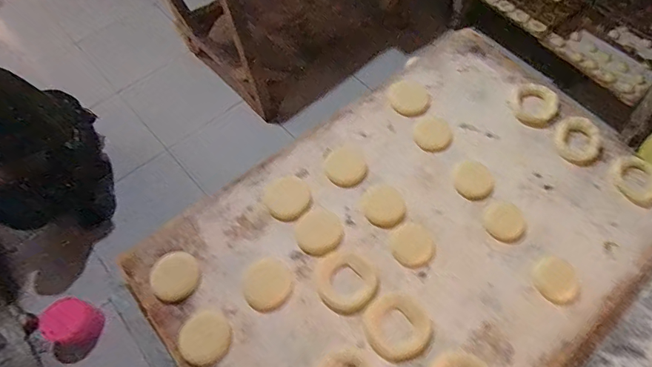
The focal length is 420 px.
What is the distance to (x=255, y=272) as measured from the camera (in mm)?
518

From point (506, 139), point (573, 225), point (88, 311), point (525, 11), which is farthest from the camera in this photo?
point (525, 11)

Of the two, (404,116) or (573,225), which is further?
(404,116)

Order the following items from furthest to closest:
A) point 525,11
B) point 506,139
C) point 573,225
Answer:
1. point 525,11
2. point 506,139
3. point 573,225

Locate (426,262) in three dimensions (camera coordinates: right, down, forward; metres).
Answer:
(0.122, 0.096, 0.501)

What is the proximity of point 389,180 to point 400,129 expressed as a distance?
82 mm

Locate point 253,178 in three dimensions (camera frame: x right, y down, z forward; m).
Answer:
(-0.093, -0.007, 0.579)

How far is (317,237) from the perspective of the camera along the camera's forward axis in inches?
20.77

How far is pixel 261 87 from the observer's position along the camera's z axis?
184.6 centimetres

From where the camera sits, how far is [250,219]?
0.554 metres

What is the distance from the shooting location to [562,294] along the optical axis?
46.4cm

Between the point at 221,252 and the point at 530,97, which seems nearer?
the point at 221,252

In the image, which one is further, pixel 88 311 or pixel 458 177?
pixel 88 311

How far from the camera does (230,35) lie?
1735 millimetres

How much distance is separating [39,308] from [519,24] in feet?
6.564

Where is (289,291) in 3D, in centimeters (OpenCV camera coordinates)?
(-4.0, 12.5, 50.2)

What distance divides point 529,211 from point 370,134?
0.771 ft

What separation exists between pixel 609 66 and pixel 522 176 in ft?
4.369

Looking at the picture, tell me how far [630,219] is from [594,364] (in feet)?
0.616

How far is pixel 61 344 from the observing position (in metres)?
1.416

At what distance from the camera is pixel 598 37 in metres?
1.582

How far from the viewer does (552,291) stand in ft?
1.536

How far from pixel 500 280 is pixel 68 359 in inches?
56.16
